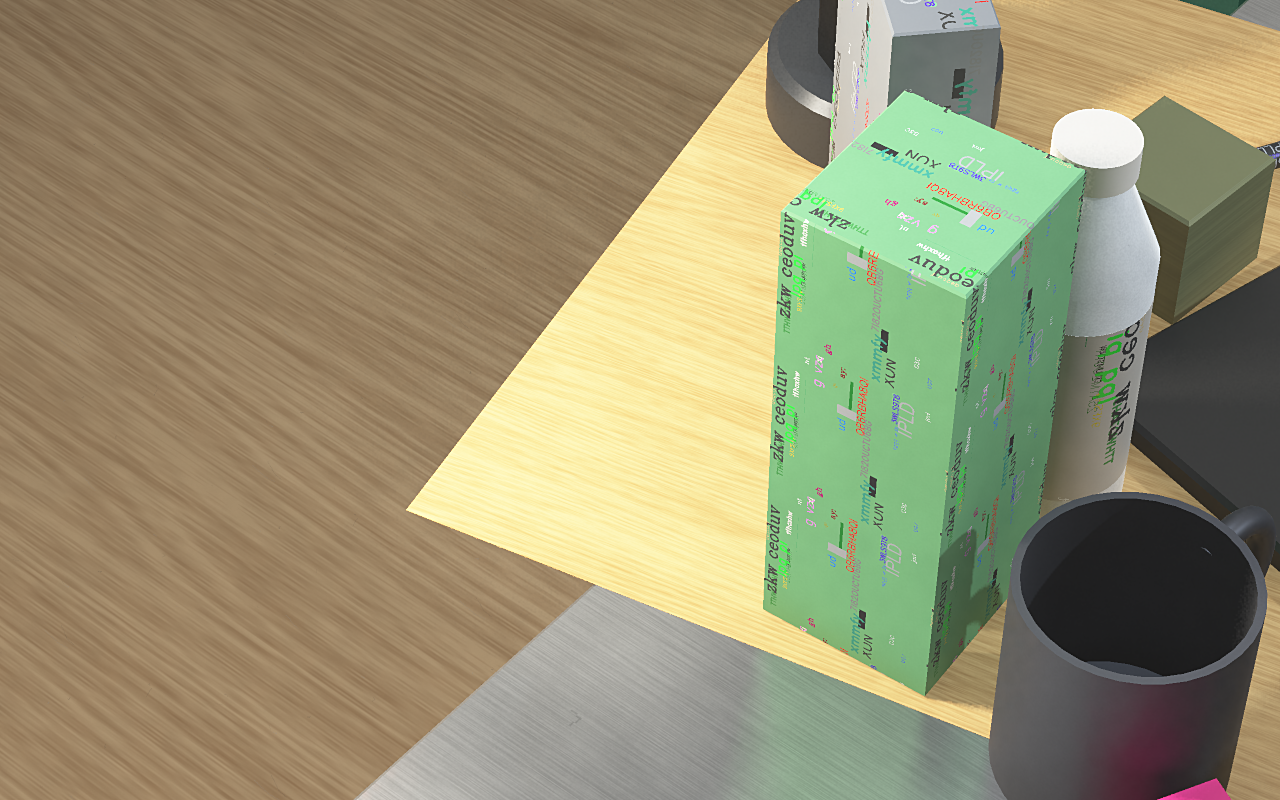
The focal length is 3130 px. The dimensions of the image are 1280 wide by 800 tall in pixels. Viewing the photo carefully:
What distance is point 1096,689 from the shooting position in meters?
0.973

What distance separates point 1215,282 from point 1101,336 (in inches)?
6.50

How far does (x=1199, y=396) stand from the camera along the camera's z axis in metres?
1.158

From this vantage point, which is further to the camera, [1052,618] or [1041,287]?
[1052,618]

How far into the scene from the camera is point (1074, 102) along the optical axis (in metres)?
1.294

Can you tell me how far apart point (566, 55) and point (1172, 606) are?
1611 millimetres

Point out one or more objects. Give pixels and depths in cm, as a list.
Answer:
- mug (1134,620): 106.2 cm

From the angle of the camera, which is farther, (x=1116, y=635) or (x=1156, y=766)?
(x=1116, y=635)

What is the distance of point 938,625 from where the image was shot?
105.1 centimetres

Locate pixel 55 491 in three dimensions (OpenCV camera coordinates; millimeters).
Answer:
(-421, 66, 2257)

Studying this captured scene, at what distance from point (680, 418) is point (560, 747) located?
16.0 centimetres

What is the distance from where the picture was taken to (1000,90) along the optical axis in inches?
49.97

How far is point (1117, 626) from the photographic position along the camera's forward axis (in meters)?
1.066

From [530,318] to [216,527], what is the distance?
1.004 ft

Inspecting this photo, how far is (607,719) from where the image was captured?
1.067 meters

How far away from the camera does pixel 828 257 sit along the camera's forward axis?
3.166ft

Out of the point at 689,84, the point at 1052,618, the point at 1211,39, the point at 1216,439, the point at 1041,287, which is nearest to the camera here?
the point at 1041,287

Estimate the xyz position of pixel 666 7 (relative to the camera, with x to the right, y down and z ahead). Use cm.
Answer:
(2.2, -33.2, 264.8)
